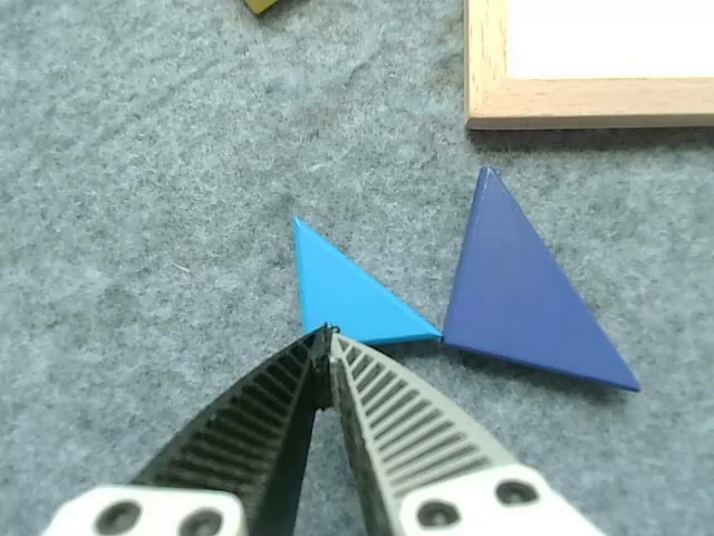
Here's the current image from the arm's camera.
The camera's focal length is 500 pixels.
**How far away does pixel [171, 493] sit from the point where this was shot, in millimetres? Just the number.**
72

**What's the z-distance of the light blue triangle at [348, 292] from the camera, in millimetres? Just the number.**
128

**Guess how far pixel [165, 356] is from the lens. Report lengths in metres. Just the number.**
0.137

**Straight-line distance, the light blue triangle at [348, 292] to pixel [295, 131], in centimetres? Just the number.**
4.8

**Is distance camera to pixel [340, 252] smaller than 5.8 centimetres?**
no

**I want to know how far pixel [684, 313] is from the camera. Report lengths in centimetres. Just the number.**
12.8

